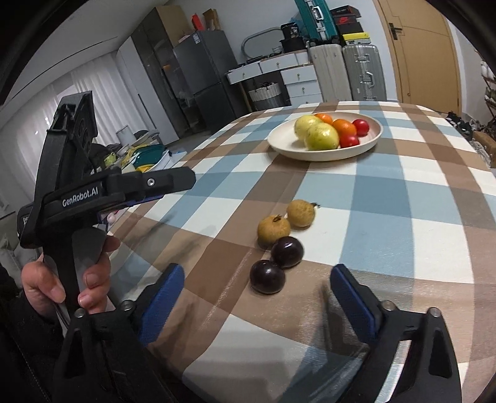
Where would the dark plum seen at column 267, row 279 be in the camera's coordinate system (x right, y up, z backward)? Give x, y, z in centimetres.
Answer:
(0.9, -5.1, -14.5)
